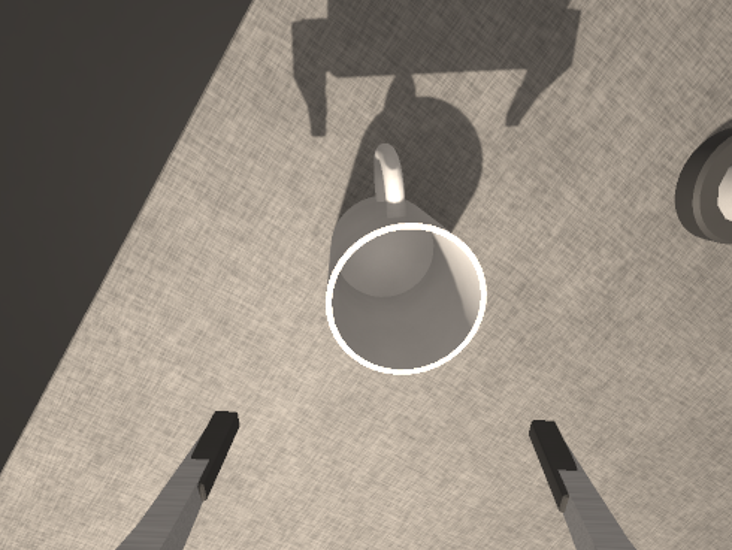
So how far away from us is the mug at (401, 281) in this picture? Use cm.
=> 31.1 cm
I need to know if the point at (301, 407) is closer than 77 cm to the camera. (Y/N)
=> Y
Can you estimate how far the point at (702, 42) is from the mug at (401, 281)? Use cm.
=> 27.8 cm
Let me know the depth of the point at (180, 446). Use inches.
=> 13.7 in
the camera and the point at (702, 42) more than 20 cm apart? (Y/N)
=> Y
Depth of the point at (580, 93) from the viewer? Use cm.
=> 27.9 cm
